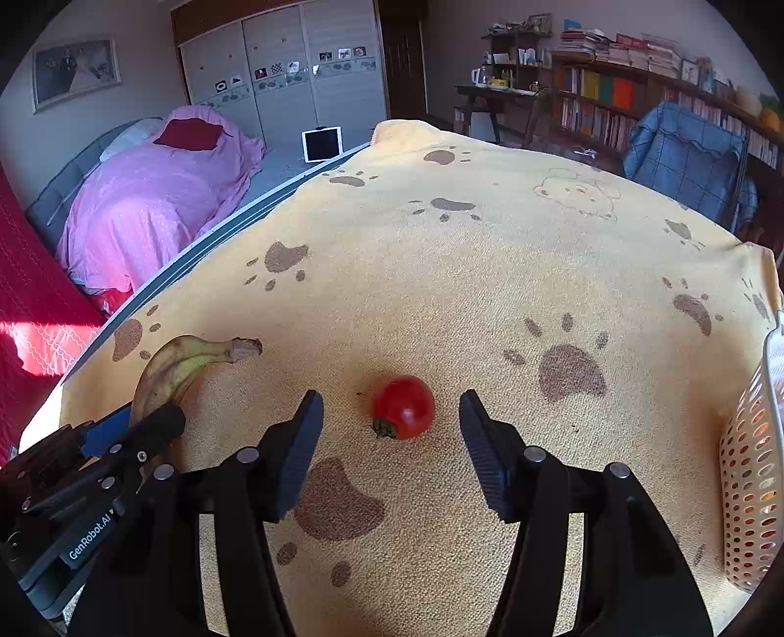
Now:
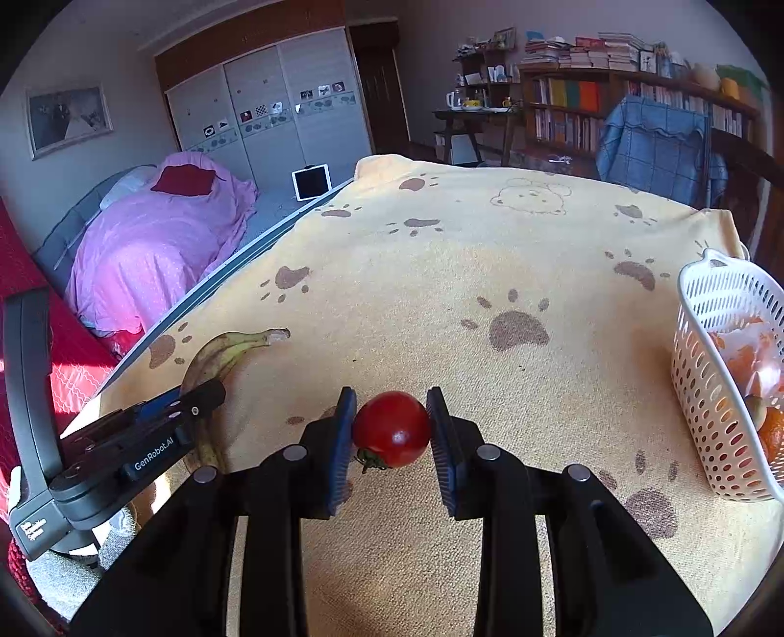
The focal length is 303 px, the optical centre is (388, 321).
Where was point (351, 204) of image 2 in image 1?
[365, 171]
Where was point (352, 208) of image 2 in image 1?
[367, 176]
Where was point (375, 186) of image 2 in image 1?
[395, 154]
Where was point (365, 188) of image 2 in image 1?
[383, 155]
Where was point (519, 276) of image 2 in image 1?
[575, 295]
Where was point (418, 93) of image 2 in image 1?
[441, 66]
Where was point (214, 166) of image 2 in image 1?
[223, 121]
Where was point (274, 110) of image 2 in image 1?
[290, 69]
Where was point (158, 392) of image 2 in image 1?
[120, 394]
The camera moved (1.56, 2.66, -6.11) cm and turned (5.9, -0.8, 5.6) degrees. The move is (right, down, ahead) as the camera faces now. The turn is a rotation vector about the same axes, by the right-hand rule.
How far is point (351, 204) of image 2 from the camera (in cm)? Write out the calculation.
In image 1: (365, 171)
Lens distortion: too large to triangulate
Depth ≈ 44.0 cm
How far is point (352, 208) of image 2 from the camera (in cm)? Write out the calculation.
In image 1: (367, 176)
Lens distortion: too large to triangulate
Depth ≈ 42.6 cm
